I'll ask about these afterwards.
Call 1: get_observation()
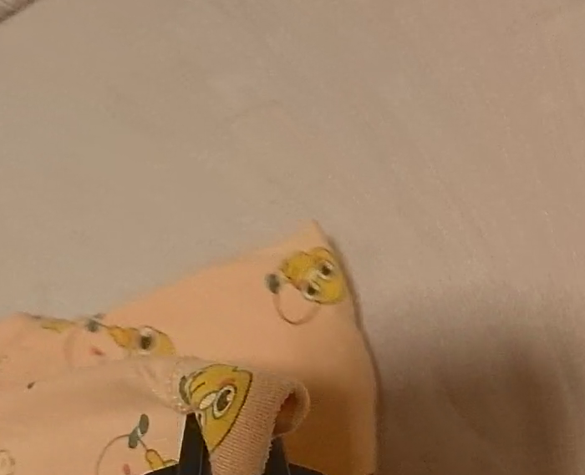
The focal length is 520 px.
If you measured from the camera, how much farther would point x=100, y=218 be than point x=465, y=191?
4.9 cm.
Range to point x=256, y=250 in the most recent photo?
17.6 cm.
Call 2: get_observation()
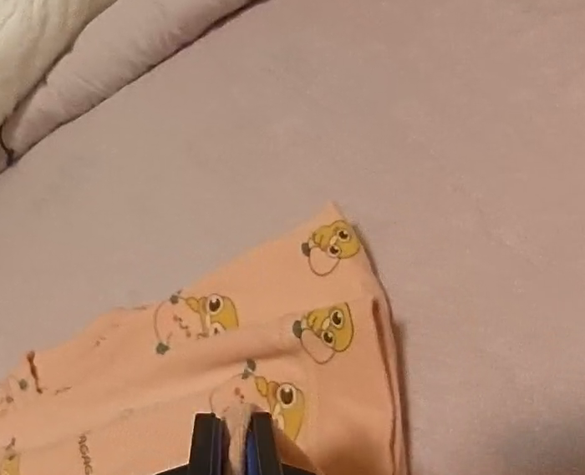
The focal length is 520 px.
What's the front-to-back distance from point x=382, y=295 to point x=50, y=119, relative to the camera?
39.0 cm.
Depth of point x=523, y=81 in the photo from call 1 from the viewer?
19.2 cm.
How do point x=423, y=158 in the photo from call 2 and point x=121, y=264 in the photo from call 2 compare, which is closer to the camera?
Point x=423, y=158 in the photo from call 2.
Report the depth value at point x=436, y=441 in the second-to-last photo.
13.5 cm.
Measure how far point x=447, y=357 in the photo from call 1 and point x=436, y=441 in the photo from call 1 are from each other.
2.5 cm.
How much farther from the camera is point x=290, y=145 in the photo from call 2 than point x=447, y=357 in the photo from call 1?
18.0 cm.
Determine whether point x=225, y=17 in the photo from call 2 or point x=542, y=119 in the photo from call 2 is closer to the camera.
Point x=542, y=119 in the photo from call 2.
